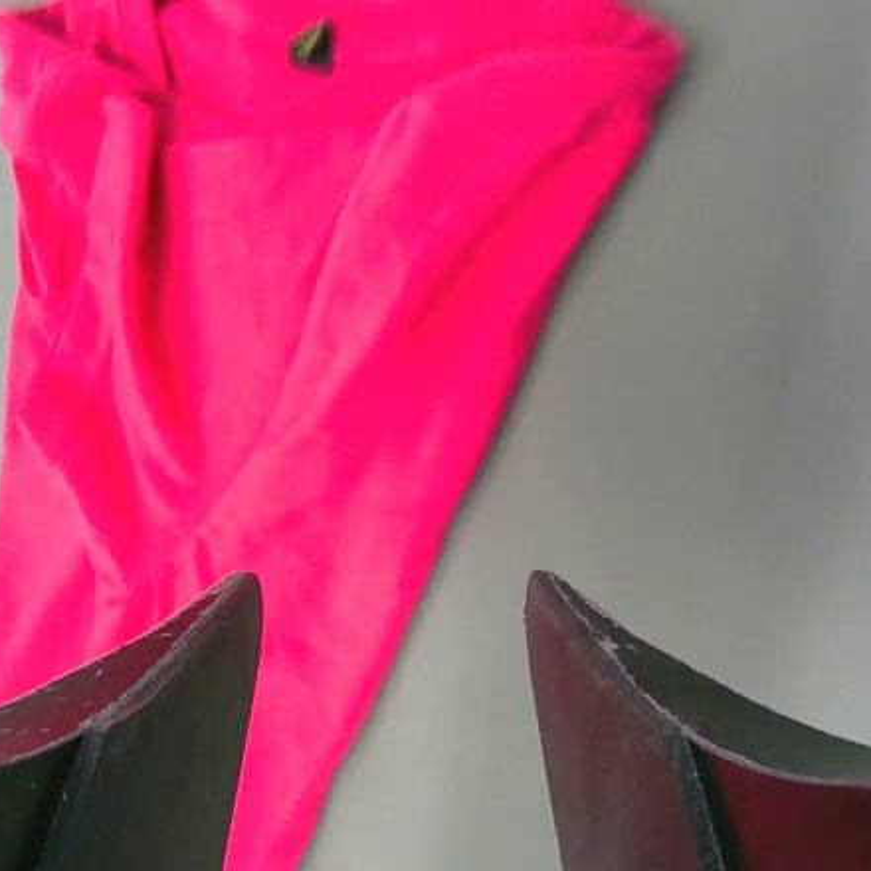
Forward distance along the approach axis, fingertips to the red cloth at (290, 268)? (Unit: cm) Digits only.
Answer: 14
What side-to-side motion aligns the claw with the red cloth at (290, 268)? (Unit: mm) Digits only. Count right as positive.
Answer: -37
